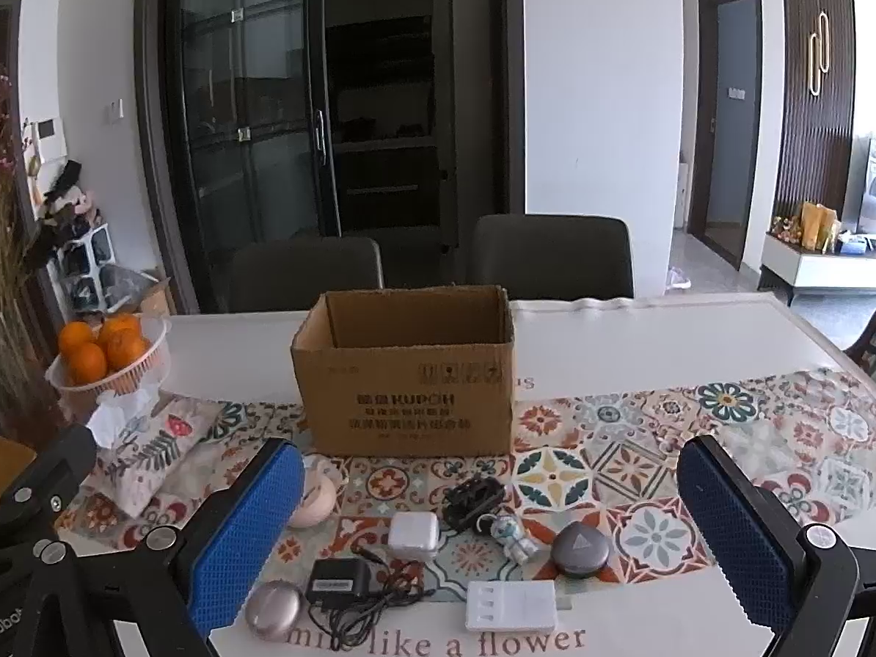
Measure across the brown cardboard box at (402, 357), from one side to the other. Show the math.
Physical size ≈ 20.3 cm
Edge pixels: (402, 290), (402, 455)
Size in the image = 455 - 290 = 165 px
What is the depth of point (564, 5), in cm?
128.9
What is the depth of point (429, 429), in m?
0.481
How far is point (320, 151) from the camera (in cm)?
156.7
